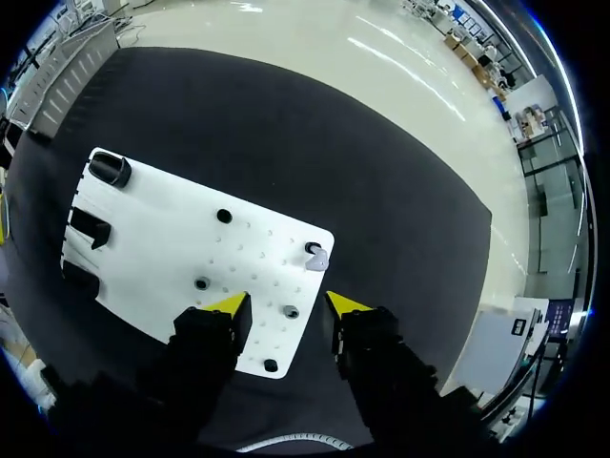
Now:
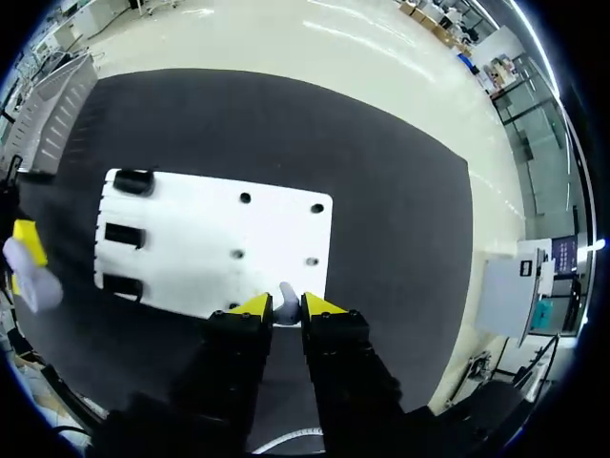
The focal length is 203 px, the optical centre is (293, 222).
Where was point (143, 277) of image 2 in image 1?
[102, 275]
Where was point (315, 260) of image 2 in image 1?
[294, 312]
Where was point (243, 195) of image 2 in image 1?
[222, 211]
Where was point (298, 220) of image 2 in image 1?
[284, 258]
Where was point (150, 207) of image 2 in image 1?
[120, 200]
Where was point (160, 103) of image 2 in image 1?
[164, 84]
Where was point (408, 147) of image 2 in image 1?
[436, 189]
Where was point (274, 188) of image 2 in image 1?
[264, 211]
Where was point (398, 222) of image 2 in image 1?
[407, 278]
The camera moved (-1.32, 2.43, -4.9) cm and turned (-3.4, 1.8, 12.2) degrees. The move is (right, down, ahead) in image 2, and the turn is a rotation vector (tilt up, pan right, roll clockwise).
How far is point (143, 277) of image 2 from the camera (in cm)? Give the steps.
In image 1: (102, 275)
Lens distortion: too large to triangulate
Depth by eye ≈ 17.9 cm
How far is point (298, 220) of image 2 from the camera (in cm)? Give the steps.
In image 1: (284, 258)
Lens distortion: small
With the camera's turn undone = (284, 258) rotated by (3.4, -1.8, -12.2) degrees = (284, 248)
Disparity in y = 248 − 220 = 28 px
Pixels from centre = 248 − 222 = 26 px
Depth = (focal length × move down − pixels from centre × move ahead) ÷ disparity = (203 × 2.43 − 26 × (-4.9)) ÷ 28 = (493.29 − (-127.4)) ÷ 28 = 620.69 ÷ 28 = 22.2 cm
